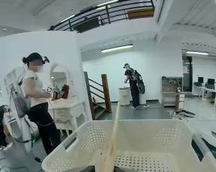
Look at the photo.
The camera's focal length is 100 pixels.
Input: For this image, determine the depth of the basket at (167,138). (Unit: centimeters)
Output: Somewhere near 27.9 cm.
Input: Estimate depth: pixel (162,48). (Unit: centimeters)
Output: It's roughly 387.6 cm from the lens.
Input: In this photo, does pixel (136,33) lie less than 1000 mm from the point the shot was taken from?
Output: No
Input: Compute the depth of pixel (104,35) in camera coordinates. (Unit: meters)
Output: The camera is 3.086 m from pixel (104,35).
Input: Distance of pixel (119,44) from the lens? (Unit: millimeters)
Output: Pixel (119,44) sits about 4167 mm away.
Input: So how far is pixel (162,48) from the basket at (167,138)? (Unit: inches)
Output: Close to 176.7 in.
